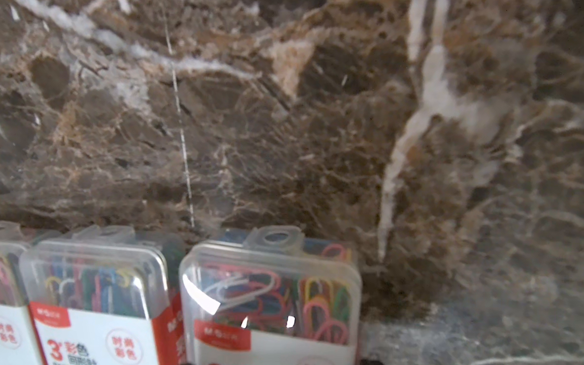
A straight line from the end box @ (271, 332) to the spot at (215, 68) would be 7.3 centimetres long.
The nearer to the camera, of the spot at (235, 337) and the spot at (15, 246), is the spot at (235, 337).
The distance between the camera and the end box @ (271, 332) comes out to 9.1 centimetres.
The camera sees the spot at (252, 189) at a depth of 10.7 centimetres.
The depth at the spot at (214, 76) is 10.0 centimetres.
